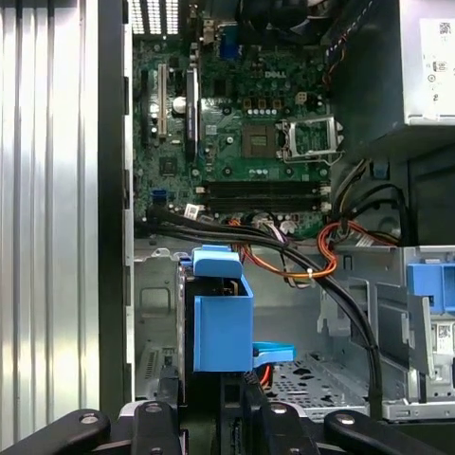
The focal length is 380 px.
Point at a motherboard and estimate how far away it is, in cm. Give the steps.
Position in the image: (256, 92)
Opposite edges: (231, 27), (231, 216)
Apparent size = 216 - 27 = 189 px
True size ≈ 21.8 cm
Depth = focal length · true size / apparent size = 380 · 21.8 / 189 = 43.8 cm
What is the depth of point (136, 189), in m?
0.444
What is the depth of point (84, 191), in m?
0.461
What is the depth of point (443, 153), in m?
0.404
